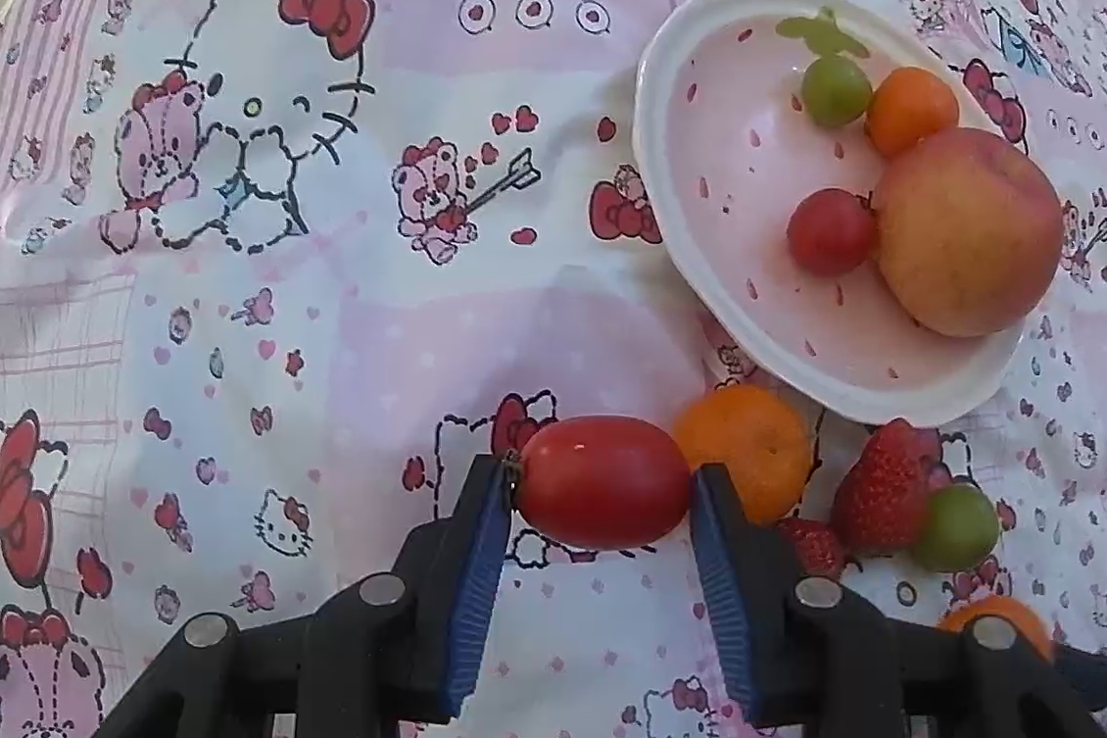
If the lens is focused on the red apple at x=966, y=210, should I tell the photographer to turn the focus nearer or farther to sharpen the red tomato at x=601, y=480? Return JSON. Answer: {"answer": "nearer"}
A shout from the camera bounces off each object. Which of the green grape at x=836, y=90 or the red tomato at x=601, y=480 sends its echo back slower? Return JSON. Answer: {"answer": "the green grape"}
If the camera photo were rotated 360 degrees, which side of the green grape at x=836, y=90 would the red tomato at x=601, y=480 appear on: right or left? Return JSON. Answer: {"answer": "left"}
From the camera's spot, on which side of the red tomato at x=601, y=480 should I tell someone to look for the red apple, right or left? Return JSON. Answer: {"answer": "right"}
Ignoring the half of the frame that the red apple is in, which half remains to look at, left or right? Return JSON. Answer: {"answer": "left"}
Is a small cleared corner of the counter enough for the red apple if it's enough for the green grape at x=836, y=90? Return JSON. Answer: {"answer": "no"}
